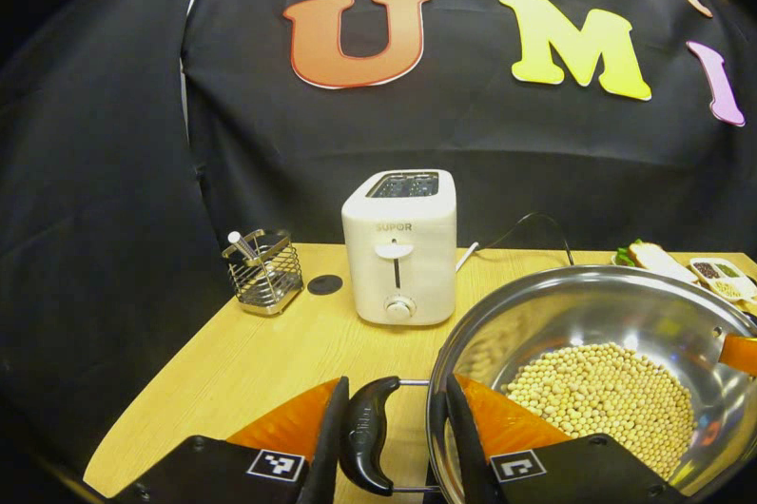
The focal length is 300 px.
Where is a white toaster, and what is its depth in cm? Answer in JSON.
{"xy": [397, 213], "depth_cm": 28.2}
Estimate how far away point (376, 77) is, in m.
0.49
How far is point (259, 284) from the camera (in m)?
0.34
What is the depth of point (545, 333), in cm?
23.4
